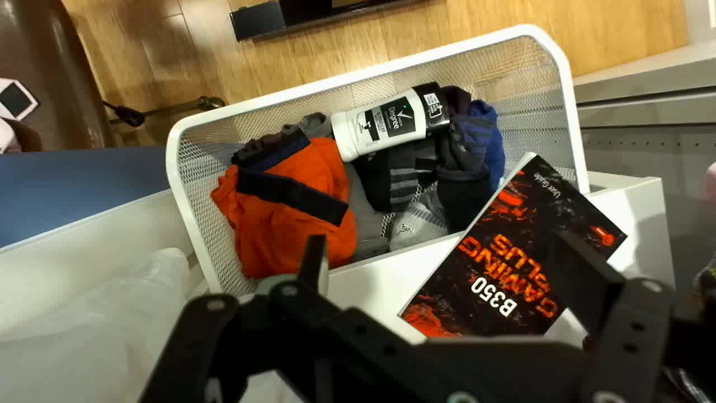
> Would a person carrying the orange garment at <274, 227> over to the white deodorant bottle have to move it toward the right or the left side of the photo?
right
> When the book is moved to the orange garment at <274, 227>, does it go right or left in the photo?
left
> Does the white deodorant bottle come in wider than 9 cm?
no
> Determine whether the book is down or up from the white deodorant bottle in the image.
down
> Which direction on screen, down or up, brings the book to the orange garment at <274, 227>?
up
